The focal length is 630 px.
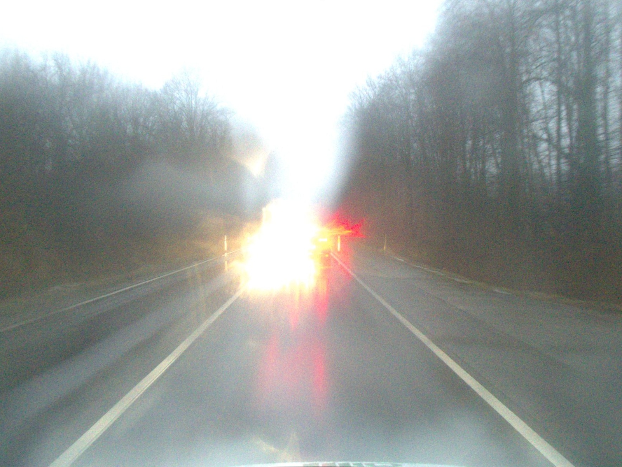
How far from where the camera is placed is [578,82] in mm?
23703

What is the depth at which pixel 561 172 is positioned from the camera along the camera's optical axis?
2195 centimetres

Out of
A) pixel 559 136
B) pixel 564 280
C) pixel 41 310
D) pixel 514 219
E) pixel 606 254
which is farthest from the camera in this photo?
pixel 514 219

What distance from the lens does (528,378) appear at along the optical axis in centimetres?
674

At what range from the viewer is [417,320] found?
10.4 m

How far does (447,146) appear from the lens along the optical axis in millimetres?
31312

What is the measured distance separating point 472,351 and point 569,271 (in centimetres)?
1411

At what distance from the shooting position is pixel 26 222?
23718mm

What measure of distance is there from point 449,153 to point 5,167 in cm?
2081

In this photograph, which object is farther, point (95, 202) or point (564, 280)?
point (95, 202)

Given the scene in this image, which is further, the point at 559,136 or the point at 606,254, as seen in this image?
the point at 559,136

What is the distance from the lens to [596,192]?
2350 cm

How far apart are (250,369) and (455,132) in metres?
25.5

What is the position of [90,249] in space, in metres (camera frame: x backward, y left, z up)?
(-34.12, 11.91, -0.83)

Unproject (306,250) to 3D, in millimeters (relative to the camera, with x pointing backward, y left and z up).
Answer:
(-23913, 176, -634)

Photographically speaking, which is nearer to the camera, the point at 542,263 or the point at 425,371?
the point at 425,371

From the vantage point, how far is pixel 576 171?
21.8 metres

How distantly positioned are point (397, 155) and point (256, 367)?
1909 inches

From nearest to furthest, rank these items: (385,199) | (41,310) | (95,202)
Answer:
(41,310) → (95,202) → (385,199)

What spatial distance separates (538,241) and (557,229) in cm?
158

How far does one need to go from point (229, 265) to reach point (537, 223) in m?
25.5

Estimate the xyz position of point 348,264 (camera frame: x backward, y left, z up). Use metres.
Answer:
(-23.94, -1.41, -1.11)

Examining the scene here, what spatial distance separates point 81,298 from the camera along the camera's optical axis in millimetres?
15371
